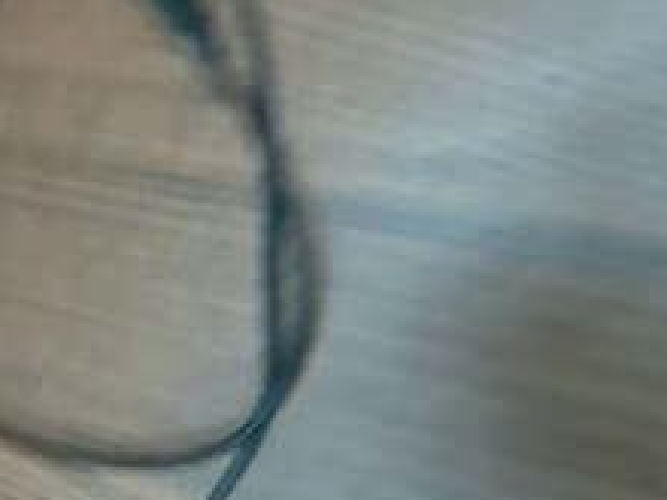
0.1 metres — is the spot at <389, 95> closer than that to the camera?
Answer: No.
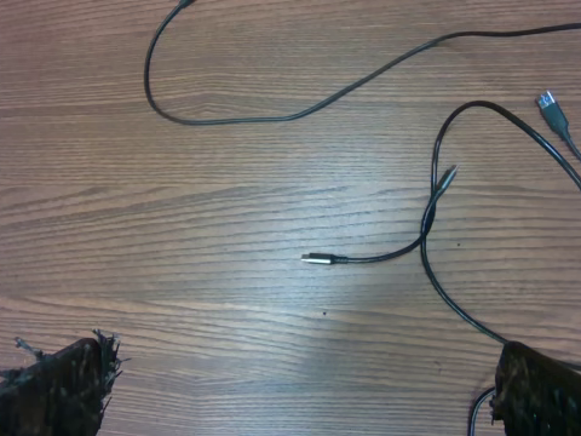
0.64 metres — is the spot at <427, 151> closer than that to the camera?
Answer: Yes.
